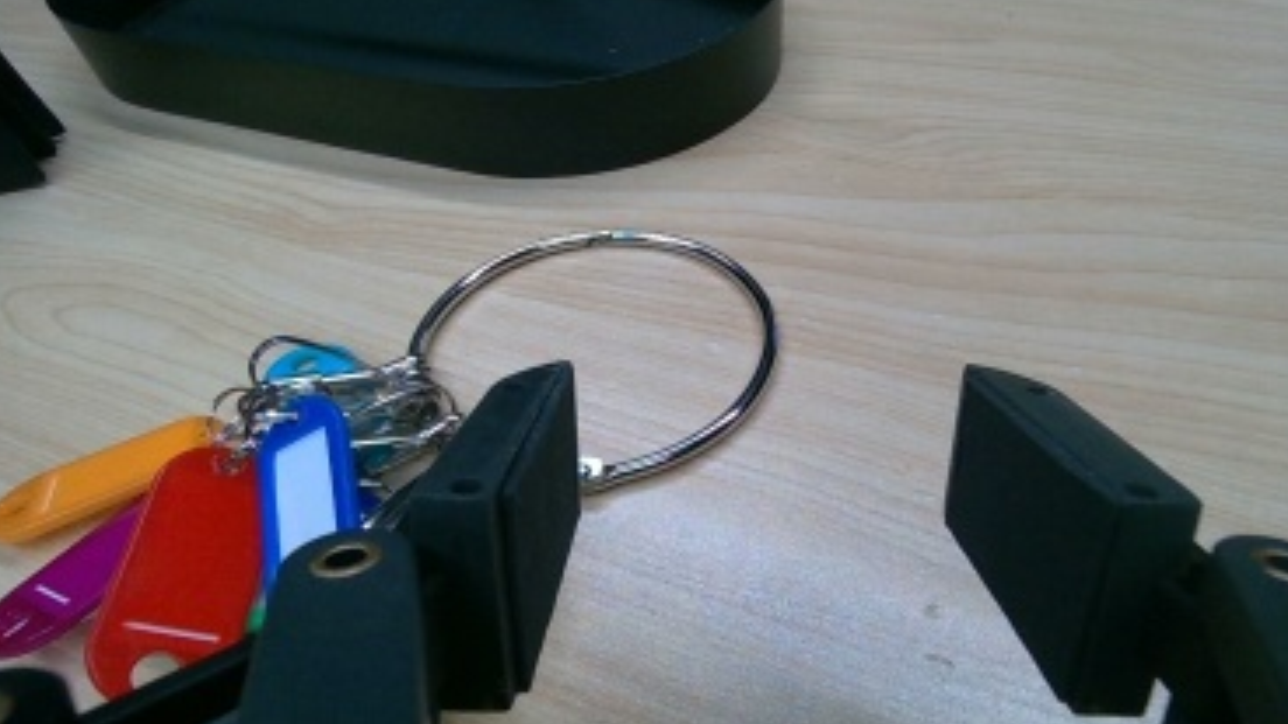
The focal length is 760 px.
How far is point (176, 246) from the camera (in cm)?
22.4
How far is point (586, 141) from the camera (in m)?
0.23
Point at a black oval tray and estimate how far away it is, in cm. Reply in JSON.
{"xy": [390, 92], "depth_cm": 22.7}
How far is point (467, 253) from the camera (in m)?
0.21
